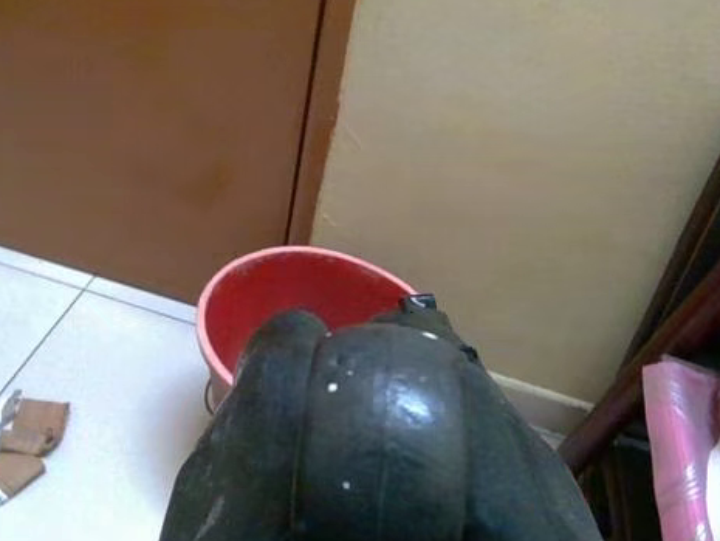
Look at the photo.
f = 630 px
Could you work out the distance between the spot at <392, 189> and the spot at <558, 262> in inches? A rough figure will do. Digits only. 9
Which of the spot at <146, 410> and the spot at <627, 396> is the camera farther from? spot at <146, 410>
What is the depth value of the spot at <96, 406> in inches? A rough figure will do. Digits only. 35
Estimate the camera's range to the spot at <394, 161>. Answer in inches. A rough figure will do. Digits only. 32
